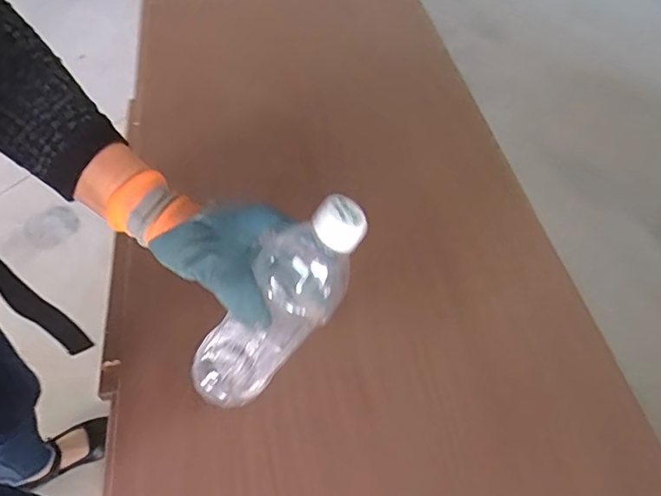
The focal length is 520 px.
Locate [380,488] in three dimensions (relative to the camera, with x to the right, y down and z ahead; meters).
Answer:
(0.052, 0.248, 0.529)

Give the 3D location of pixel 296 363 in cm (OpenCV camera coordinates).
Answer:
(-3.9, 13.3, 59.4)

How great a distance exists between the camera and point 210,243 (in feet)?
1.165

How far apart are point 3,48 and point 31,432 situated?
85.3cm

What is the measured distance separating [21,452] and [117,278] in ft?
1.735

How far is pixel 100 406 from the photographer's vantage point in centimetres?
125.0

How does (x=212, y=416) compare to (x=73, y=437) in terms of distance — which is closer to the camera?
(x=212, y=416)

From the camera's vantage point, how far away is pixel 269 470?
0.535 meters

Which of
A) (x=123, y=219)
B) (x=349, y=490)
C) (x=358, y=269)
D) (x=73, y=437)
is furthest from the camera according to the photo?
(x=73, y=437)

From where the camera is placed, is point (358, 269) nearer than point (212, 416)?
No

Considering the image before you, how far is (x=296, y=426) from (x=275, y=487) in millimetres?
63

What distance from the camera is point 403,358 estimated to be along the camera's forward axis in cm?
59.9

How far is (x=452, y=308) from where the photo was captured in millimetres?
628

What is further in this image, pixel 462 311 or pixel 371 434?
pixel 462 311

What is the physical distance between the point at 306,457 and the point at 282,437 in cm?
3.3

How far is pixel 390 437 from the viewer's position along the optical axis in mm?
558

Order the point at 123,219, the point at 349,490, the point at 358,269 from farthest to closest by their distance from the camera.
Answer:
the point at 358,269, the point at 349,490, the point at 123,219

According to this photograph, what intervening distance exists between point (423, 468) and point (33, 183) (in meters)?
1.591

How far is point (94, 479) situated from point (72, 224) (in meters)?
0.852

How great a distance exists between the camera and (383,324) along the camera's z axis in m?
0.624

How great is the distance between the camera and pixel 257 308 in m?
0.348

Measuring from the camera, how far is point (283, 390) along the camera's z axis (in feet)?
1.899

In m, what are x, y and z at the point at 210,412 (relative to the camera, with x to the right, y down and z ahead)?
(-0.131, 0.180, 0.566)
